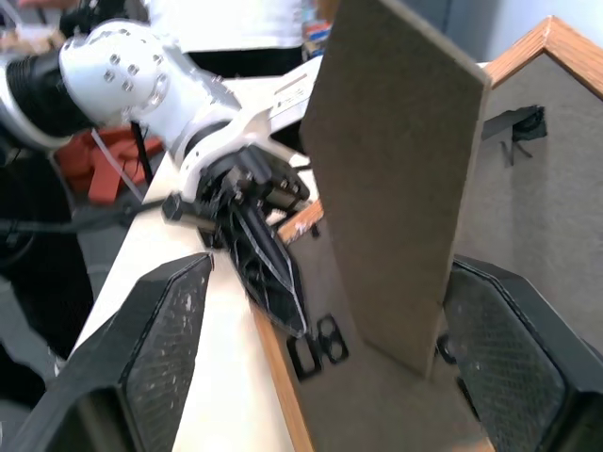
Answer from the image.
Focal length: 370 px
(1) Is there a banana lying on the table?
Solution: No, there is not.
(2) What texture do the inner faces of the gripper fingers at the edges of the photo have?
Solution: The inner faces have a fine, dotted, mesh-like texture.
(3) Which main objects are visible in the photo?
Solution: A white and black robot arm, black gripper fingers, a grey upright panel, a wood-edged grey board, and a table.
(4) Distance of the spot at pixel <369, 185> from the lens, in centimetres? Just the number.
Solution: 8.9
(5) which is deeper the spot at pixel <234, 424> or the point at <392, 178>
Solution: spot at pixel <234, 424>
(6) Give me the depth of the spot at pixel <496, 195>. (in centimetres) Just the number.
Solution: 13.5
